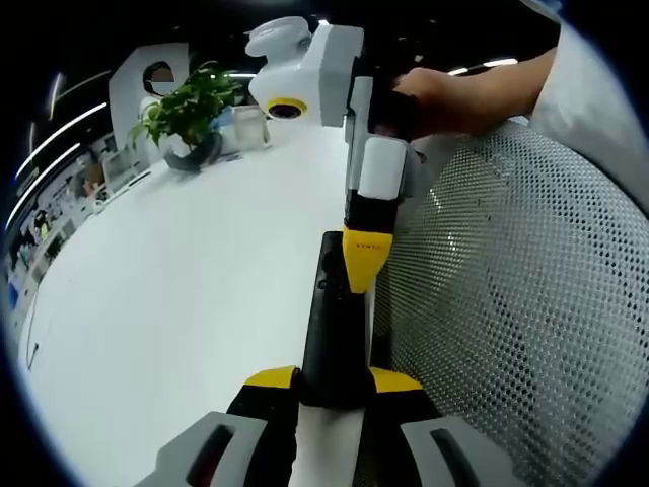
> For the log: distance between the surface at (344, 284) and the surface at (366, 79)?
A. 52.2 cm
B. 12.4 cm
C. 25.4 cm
B
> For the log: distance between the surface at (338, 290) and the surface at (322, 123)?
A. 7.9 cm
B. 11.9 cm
B
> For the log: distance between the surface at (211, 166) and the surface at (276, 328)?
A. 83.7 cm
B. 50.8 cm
B
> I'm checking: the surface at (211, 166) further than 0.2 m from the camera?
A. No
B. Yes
B
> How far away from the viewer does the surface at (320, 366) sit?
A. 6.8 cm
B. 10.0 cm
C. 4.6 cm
B
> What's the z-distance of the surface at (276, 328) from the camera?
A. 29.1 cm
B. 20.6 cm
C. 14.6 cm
C
